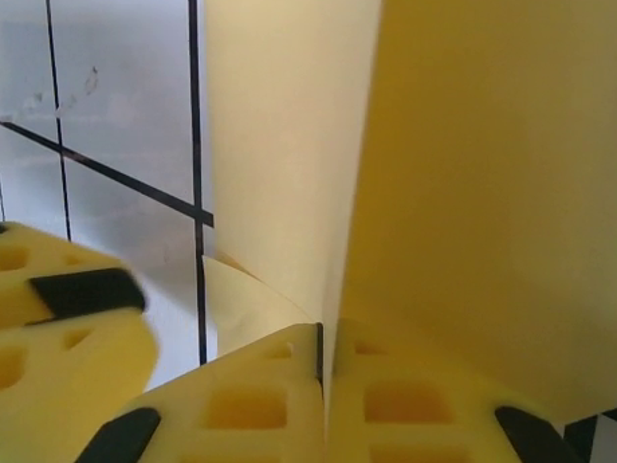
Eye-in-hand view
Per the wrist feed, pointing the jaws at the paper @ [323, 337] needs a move up.
